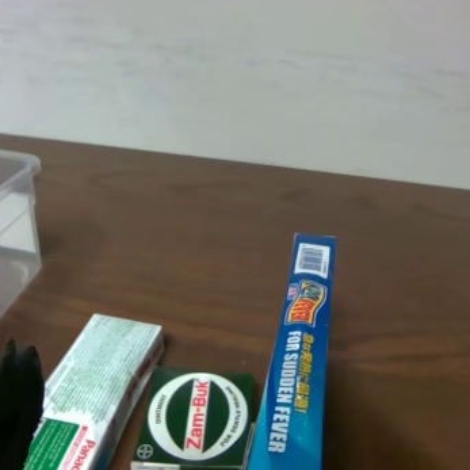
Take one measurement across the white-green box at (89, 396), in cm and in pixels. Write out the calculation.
Physical span ≈ 5.3 cm
Edge pixels: (49, 377), (131, 416)
Span in pixels = √((131 − 49)² + (416 − 377)²) = 91 px
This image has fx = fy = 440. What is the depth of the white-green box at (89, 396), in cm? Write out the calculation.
Distance from the camera = focal length × physical span / span in pixels = 440 × 5.3 / 91 = 25.6 cm
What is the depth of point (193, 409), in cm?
25.0
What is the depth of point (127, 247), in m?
0.425
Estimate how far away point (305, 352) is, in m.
0.188
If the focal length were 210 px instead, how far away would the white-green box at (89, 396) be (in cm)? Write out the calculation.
Distance from the camera = focal length × physical span / span in pixels = 210 × 5.3 / 91 = 12.2 cm
